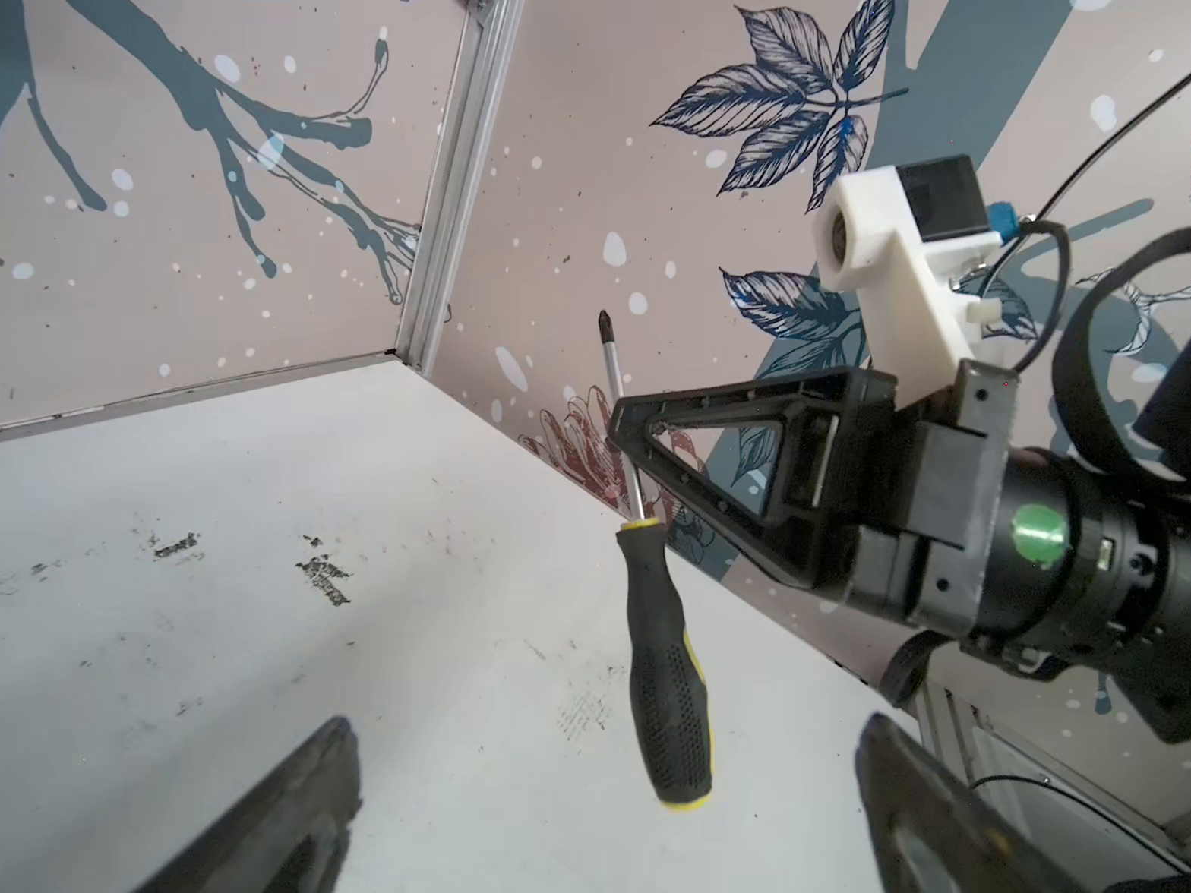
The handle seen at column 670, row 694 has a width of 2.1 cm.
